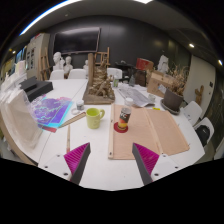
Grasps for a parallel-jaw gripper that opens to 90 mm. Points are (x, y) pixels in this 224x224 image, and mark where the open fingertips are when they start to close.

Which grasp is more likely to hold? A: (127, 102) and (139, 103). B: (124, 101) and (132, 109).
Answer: B

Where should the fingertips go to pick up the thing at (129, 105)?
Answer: [[123, 103], [132, 107]]

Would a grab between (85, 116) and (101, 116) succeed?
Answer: Yes

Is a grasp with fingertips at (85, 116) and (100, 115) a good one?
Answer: Yes

